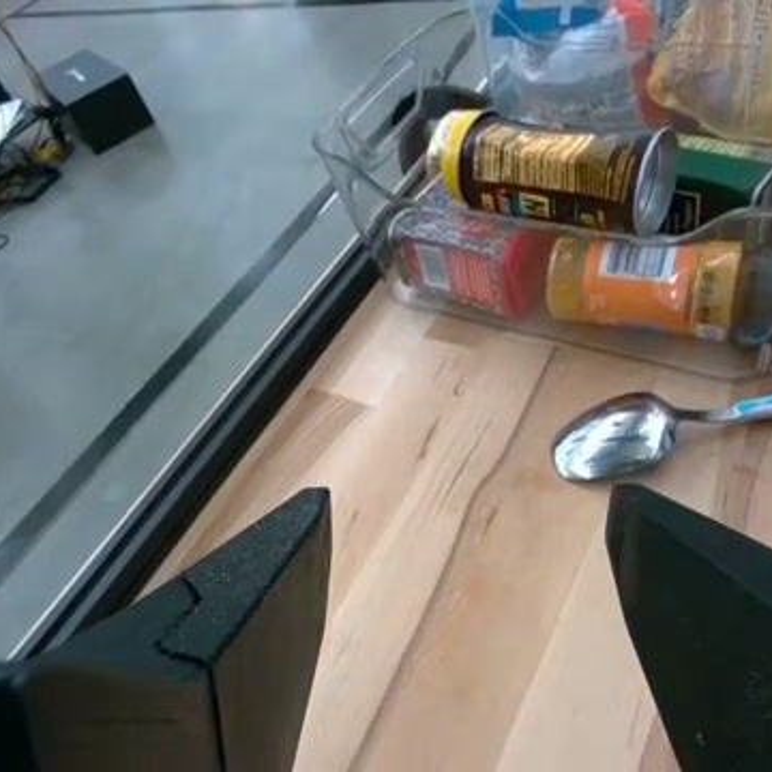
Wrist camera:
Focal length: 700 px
[request] Ranked by vertical place in the image, with rank 1 nearest the top edge, which of the brown-labelled can near (575, 179) or the metal spoon near (618, 438) has the higher-numbered rank?
[reply] the metal spoon
[request] After a pan to centre the metal spoon near (618, 438) that goes twice as far as needed, on which side of centre does the metal spoon near (618, 438) end up, left or right?
[reply] left
[request] If the arm reached for the image centre instead of the brown-labelled can near (575, 179), which way would it need to shift to reach the brown-labelled can near (575, 179), left or right?
[reply] right
